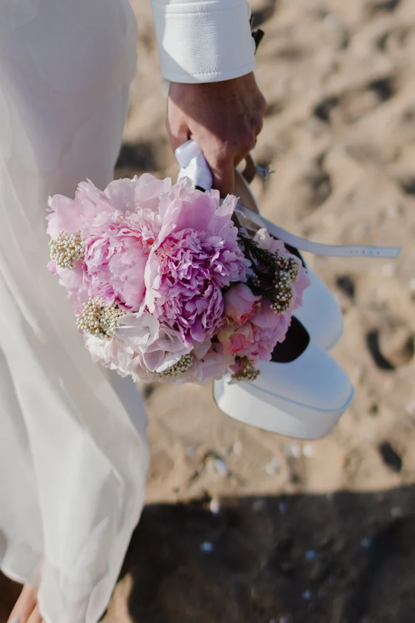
If you stretched a string from the bridal bouquet at (172, 280) straight to the pink peony at (193, 263), how long would it be?
Answer: 0.9 inches
Does the surface at (24, 397) lie beyond 60 inches of the camera? (Y/N)
Answer: N
Checking: how far is the pink peony at (193, 263) from my camera right now?
Answer: 28.0 inches
Estimate the distance between the camera and the surface at (231, 331).
Answer: 29.8 inches
How far back from the lens is the surface at (66, 1)?
Answer: 31.8 inches
what is distance of the bridal bouquet at (172, 280) to the camera
Answer: 28.1 inches
